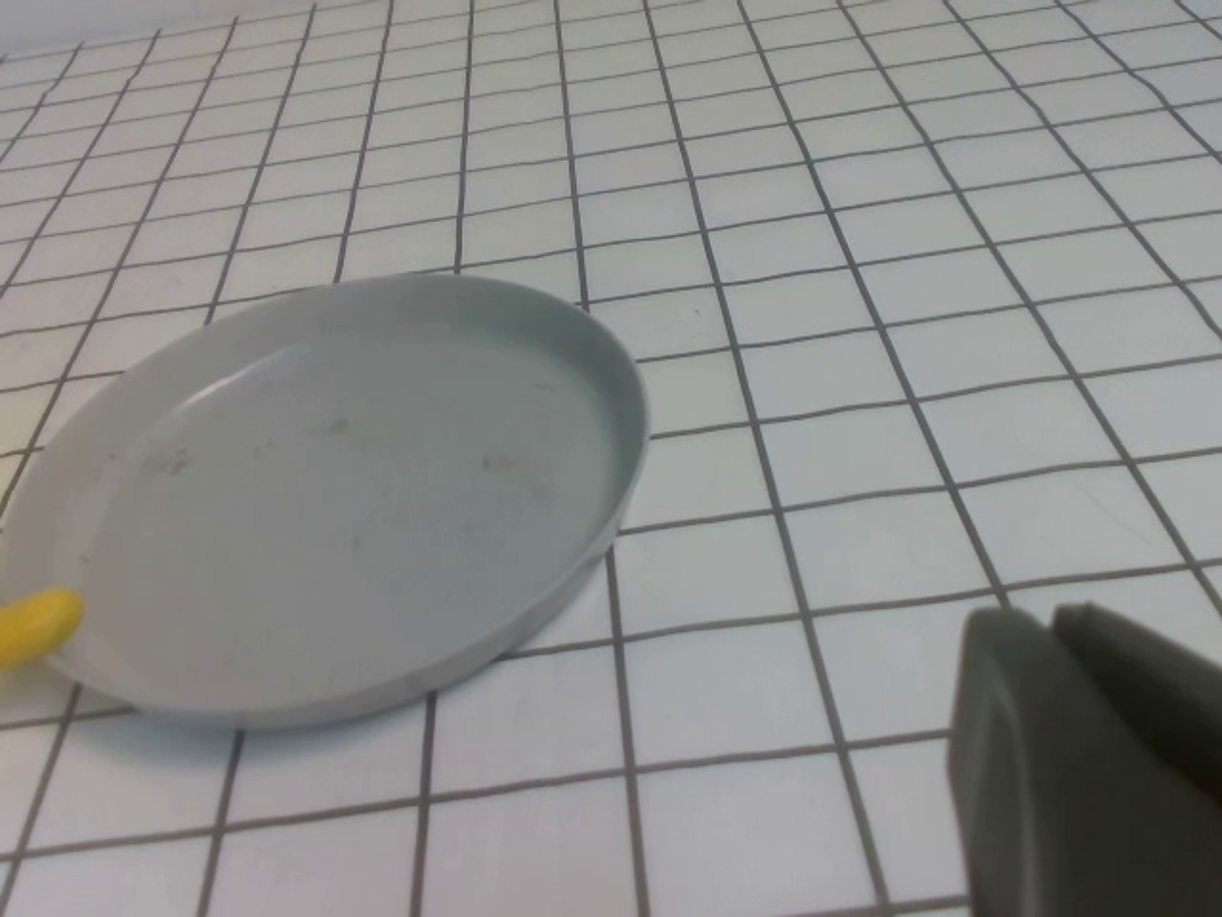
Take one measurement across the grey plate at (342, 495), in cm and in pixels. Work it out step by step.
Real size ≈ 18.2 cm
Edges: (46, 621), (640, 376)
Size in the image = √((640 - 46)² + (621 - 376)²) = 643 px
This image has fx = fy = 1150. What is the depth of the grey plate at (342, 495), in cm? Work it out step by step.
Depth = focal length × real size / size in the image = 1150 × 18.2 / 643 = 32.6 cm
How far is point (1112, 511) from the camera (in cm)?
31.5
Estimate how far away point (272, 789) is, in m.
0.280
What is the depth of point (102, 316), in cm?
46.7
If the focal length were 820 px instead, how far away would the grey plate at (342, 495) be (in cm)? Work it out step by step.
Depth = focal length × real size / size in the image = 820 × 18.2 / 643 = 23.2 cm
